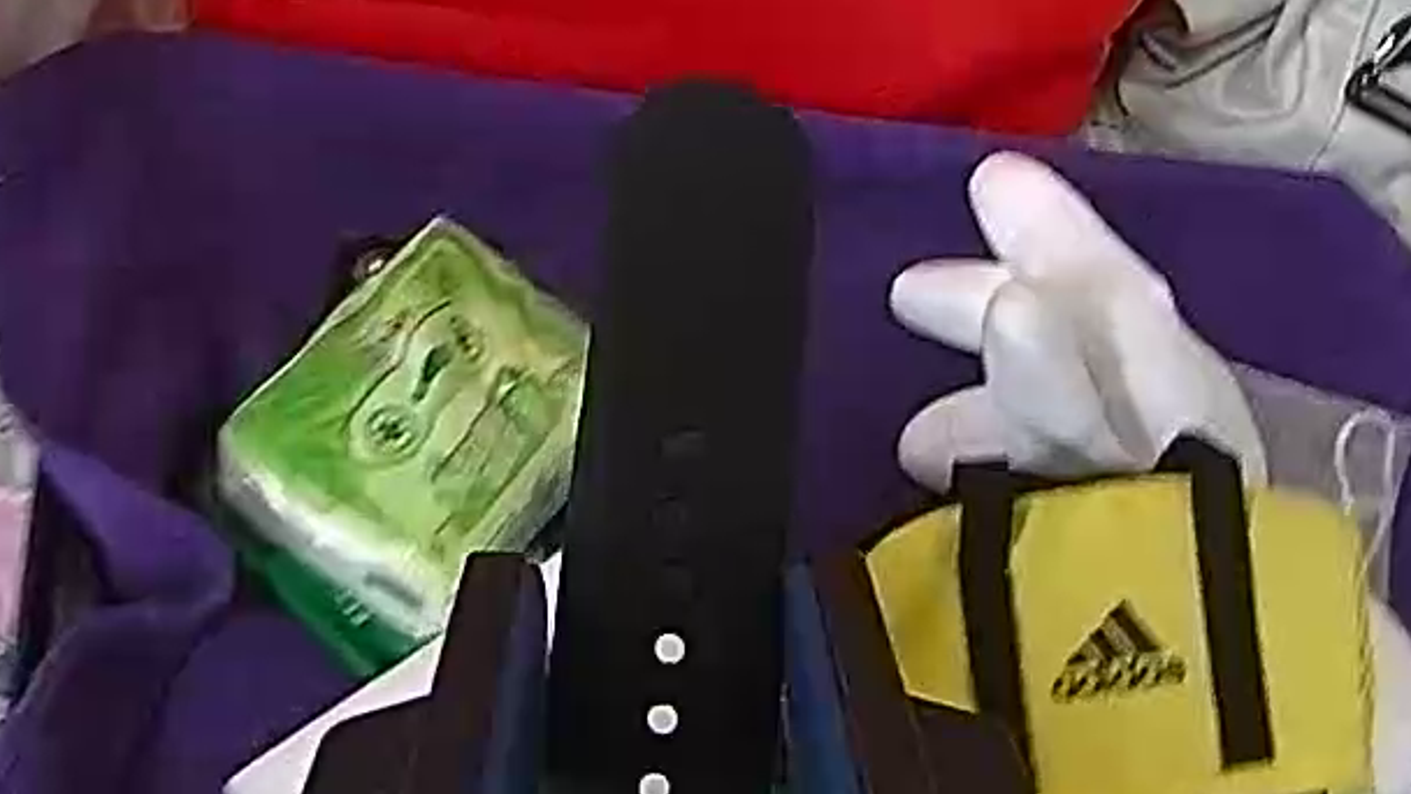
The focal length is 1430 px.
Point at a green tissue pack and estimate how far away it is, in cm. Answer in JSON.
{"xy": [404, 435], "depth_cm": 25.9}
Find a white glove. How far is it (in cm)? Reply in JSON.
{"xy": [1052, 340], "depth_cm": 28.2}
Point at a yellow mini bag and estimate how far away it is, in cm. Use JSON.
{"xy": [1122, 641], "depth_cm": 26.2}
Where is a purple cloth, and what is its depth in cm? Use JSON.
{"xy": [128, 296], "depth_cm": 26.8}
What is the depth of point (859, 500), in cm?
31.2
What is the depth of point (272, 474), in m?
0.251
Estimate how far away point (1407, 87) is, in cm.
35.7
